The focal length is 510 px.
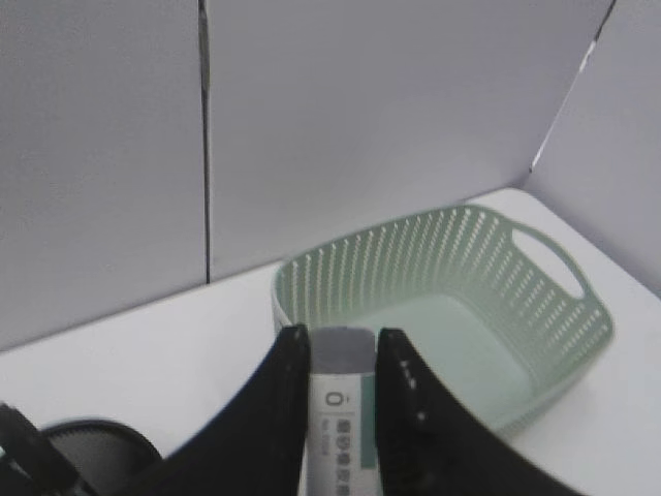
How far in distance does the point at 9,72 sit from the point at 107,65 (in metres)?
0.044

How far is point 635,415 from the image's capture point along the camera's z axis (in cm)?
38.4

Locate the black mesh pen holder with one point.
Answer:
(94, 445)

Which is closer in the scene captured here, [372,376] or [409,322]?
[372,376]

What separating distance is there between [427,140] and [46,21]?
0.298 metres

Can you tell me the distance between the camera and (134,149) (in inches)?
11.82

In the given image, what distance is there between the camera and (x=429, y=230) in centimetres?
41.0

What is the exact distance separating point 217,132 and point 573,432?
12.76 inches

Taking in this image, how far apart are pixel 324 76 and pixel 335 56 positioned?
0.049 ft

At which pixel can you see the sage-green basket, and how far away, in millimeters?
(444, 311), 427 millimeters

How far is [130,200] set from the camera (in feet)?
1.055

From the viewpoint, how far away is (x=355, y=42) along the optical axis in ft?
1.095

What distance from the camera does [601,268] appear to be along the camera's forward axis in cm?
50.3

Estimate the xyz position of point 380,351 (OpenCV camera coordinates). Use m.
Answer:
(0.010, 0.025, 0.105)

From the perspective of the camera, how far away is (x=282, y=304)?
12.79 inches

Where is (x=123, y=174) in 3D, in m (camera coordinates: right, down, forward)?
(-0.124, -0.034, 0.307)

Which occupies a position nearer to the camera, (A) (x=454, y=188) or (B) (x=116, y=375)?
(B) (x=116, y=375)

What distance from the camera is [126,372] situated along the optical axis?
353 millimetres

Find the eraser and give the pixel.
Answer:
[341,357]

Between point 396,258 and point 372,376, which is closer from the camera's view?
point 372,376
